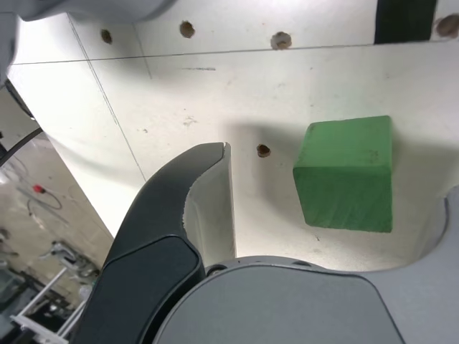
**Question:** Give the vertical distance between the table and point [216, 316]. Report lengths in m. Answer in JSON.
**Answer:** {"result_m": 0.123}

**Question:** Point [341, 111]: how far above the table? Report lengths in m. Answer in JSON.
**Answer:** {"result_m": 0.000}

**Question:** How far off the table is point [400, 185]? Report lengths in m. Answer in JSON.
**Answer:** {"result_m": 0.000}

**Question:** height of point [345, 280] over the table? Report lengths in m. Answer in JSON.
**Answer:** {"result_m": 0.108}

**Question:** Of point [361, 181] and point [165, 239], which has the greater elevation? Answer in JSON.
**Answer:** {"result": "point [165, 239]"}

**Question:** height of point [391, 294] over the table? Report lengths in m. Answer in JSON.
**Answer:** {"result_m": 0.107}

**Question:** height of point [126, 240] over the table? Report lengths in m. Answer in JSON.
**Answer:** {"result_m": 0.113}

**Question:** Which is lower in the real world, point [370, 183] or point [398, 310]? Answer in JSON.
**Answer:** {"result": "point [370, 183]"}

